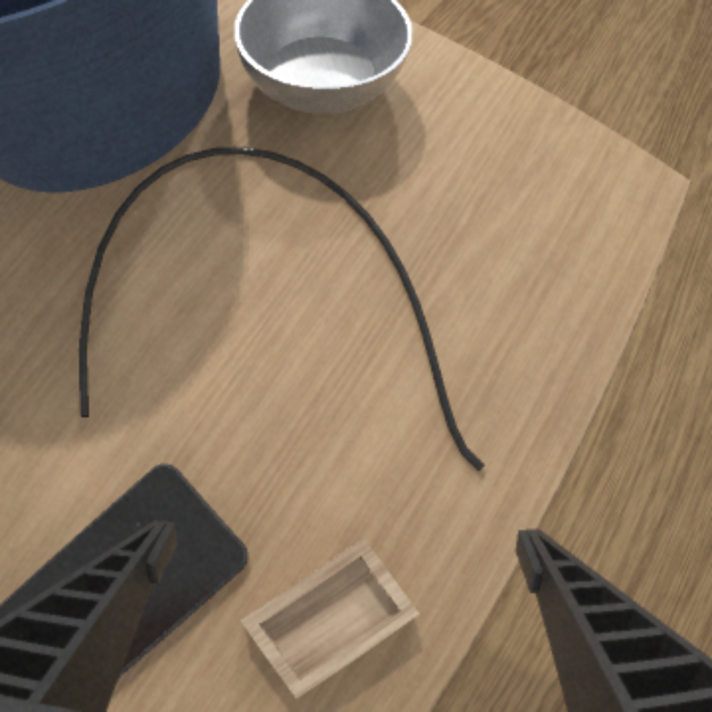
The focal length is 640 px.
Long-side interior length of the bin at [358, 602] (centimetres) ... 6
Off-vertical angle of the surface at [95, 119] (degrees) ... 2
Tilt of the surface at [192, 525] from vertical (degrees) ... 90
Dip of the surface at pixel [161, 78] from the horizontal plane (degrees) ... 88
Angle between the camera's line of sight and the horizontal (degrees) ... 70
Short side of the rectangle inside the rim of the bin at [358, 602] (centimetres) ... 4
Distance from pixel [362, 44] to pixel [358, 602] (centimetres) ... 39
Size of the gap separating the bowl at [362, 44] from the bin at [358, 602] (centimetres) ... 27
